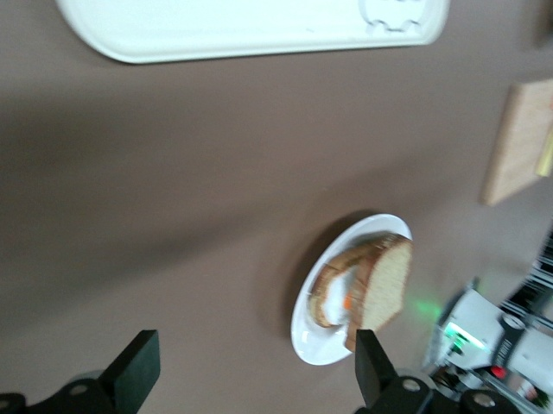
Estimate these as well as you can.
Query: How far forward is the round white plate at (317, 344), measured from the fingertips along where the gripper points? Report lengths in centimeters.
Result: approx. 27 centimeters
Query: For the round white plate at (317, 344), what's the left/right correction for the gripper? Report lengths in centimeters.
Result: right: 6 centimeters
